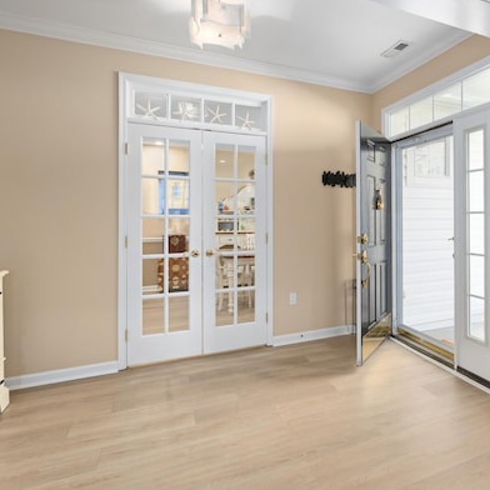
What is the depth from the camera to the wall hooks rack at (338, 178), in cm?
369.1
